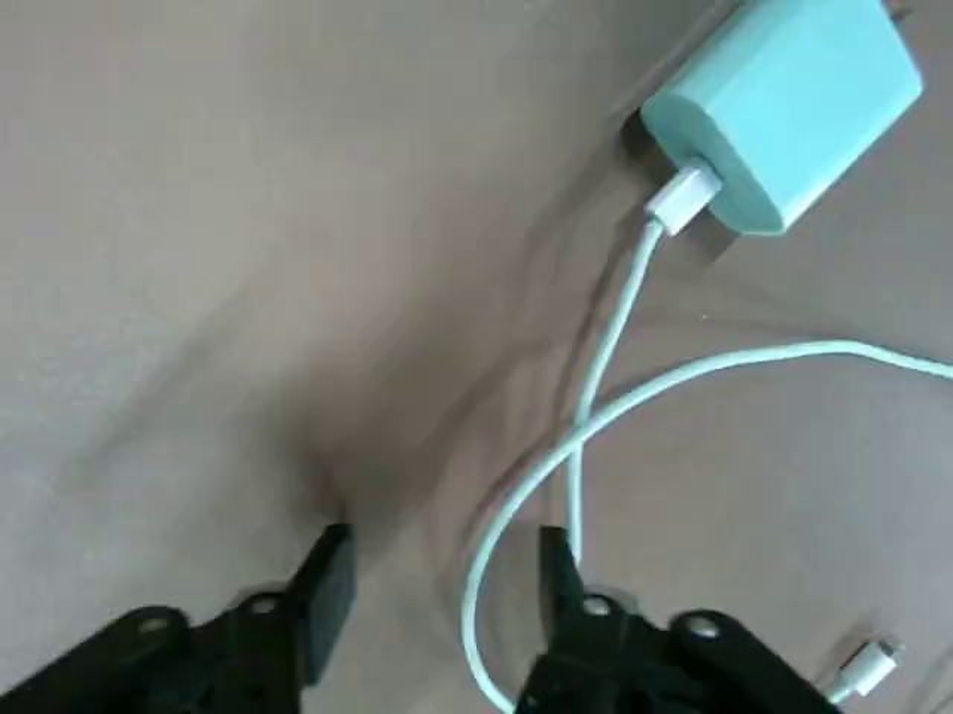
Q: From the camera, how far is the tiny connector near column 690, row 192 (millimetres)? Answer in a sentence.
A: The camera sees the tiny connector near column 690, row 192 at a depth of 135 mm.
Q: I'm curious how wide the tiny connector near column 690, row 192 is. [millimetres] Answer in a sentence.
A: In reality, the tiny connector near column 690, row 192 is 10 mm wide.
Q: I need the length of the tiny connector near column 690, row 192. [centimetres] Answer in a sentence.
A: The overall length of the tiny connector near column 690, row 192 works out to 1.8 cm.
